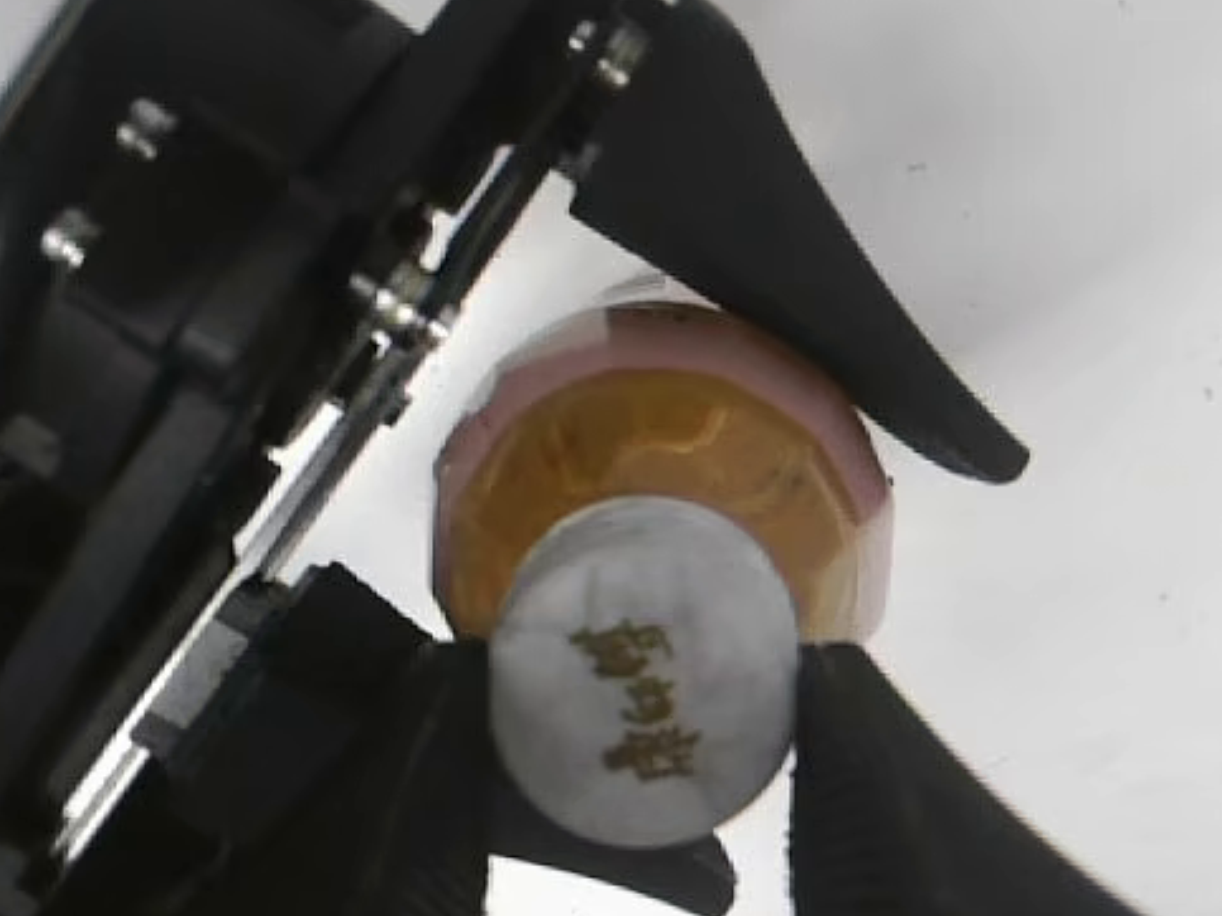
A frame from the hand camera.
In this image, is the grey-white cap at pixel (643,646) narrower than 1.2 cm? No.
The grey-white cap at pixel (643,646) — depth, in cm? 11.0 cm.
